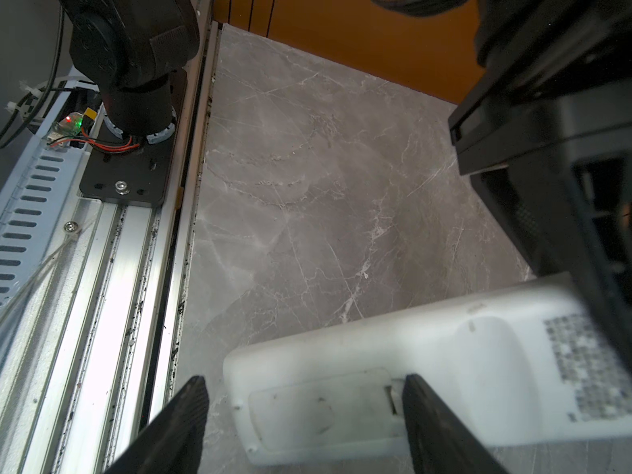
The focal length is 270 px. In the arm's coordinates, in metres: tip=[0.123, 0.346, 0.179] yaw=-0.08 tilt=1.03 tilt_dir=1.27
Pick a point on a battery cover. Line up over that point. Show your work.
Battery cover: at (321, 406)
Where the gripper would land: (295, 389)
Offset right in the picture ~ 0.009 m
Offset up in the picture ~ -0.005 m
Picture right, in the arm's axes = (cos(yaw), sin(yaw)) = (cos(-0.08), sin(-0.08)) = (0.997, -0.080)
Picture up, in the arm's axes = (-sin(yaw), cos(yaw)) = (0.080, 0.997)
Move = offset right * picture right + offset up * picture up = 0.009 * (0.997, -0.080) + (-0.005) * (0.080, 0.997) = (0.009, -0.006) m
Target = tip + move = (0.123, 0.346) + (0.009, -0.006) = (0.132, 0.340) m
Length of the move = sqrt(0.009**2 + (-0.006)**2) = 0.011 m
Lined up before moving (within 0.02 m)? 0.011 < 0.02, so yes
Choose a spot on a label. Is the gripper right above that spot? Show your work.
Label: at (593, 368)
Where the gripper would land: (295, 389)
Offset right in the picture ~ 0.074 m
Offset up in the picture ~ 0.004 m
Picture right, in the arm's axes = (cos(yaw), sin(yaw)) = (cos(-0.08), sin(-0.08)) = (0.997, -0.080)
Picture up, in the arm's axes = (-sin(yaw), cos(yaw)) = (0.080, 0.997)
Move = offset right * picture right + offset up * picture up = 0.074 * (0.997, -0.080) + 0.004 * (0.080, 0.997) = (0.074, -0.002) m
Target = tip + move = (0.123, 0.346) + (0.074, -0.002) = (0.197, 0.344) m
Length of the move = sqrt(0.074**2 + (-0.002)**2) = 0.074 m
Lined up (within 0.02 m)? 0.074 >= 0.02, so no
